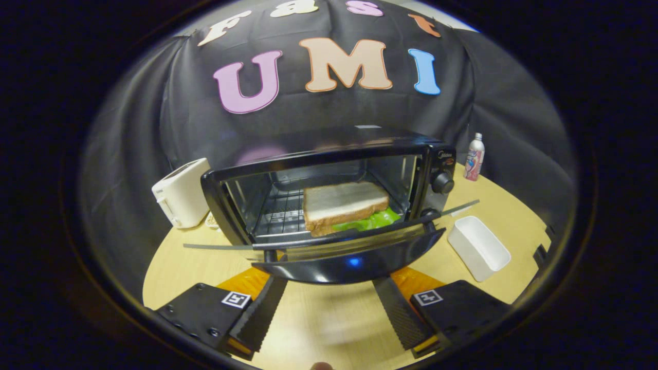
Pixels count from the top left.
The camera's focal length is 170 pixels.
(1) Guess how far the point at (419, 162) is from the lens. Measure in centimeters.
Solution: 19.5 cm
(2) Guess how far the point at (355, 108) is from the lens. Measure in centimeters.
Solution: 56.6 cm
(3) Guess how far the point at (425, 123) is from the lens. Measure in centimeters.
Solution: 63.7 cm
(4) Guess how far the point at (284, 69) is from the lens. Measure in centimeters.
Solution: 43.6 cm
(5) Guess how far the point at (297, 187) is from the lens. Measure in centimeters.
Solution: 37.5 cm
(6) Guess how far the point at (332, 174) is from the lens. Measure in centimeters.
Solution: 40.4 cm
